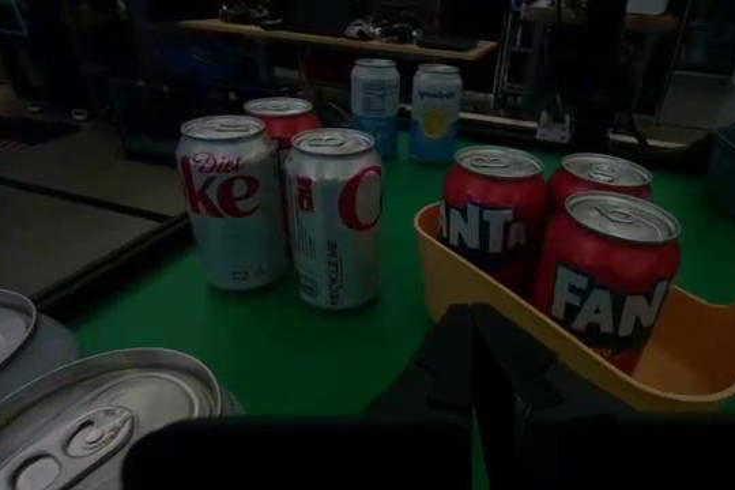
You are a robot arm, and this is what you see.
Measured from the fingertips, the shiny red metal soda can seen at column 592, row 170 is 0.197 metres away.
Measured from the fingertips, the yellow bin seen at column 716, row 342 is 0.243 metres away.
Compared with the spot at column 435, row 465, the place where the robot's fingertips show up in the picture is higher.
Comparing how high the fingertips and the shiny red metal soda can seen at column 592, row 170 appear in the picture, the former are lower.
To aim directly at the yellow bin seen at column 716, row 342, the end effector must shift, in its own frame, down.
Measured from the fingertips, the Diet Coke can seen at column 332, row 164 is 0.192 metres away.
